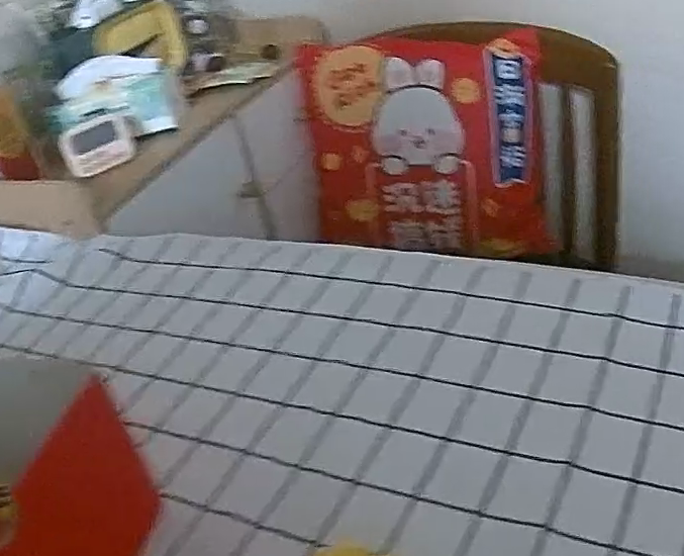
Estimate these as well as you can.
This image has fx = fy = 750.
The extra depth of pixel (265, 195) over pixel (552, 472) is 66.3cm.
Pixel (661, 144) sits 106.6cm from the camera.
The camera is separated from pixel (44, 129) by 89.3cm.
